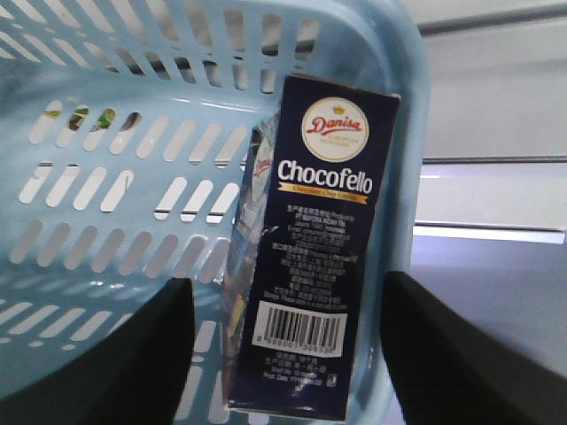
The axial distance from the jaws to the light blue basket at (x=112, y=210) is 176 mm.
The off-center distance of the light blue basket at (x=112, y=210) from the gripper centerline is 115 mm to the left.
